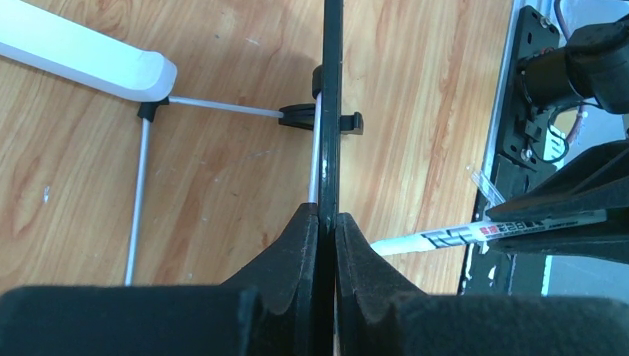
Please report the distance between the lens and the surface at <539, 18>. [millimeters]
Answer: ~519mm
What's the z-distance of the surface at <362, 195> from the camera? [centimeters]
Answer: ~38cm
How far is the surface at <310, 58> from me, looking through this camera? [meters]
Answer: ~0.36m
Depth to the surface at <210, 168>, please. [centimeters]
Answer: ~31cm
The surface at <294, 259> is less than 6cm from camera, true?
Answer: no
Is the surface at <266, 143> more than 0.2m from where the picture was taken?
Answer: yes
